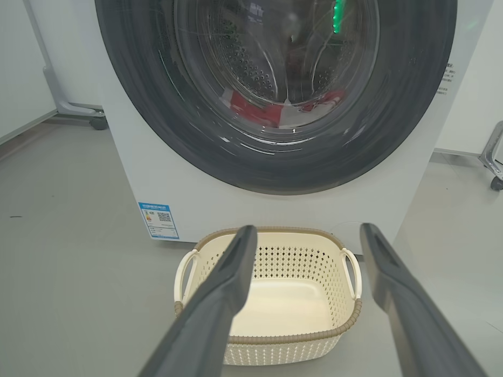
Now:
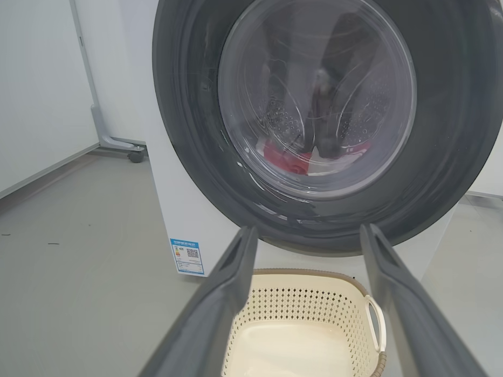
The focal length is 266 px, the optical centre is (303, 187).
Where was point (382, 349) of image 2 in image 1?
[358, 296]
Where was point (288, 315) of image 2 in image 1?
[267, 273]
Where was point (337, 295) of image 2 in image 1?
[315, 251]
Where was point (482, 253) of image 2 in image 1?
[457, 209]
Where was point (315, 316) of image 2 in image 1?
[294, 273]
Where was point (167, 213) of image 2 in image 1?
[132, 175]
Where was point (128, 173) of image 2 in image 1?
[90, 141]
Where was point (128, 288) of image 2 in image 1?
[99, 256]
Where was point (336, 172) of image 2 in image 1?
[307, 124]
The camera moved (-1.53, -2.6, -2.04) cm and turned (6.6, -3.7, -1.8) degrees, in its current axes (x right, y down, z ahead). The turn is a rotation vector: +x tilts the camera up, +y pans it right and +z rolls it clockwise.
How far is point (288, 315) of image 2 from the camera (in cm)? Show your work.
Same point in image 1: (267, 273)
Lens distortion: small
Without the rotation = (267, 273) rotated by (-6.6, 3.7, 1.8) degrees = (280, 307)
Disparity in x = 280 − 288 = -8 px, too small to triangulate
Estimated depth ≈ 54.7 cm
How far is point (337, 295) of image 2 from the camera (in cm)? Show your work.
Same point in image 1: (315, 251)
Lens distortion: small
Without the rotation = (315, 251) rotated by (-6.6, 3.7, 1.8) degrees = (330, 286)
Disparity in y = 286 − 295 = -9 px, too small to triangulate
Estimated depth ≈ 52.5 cm
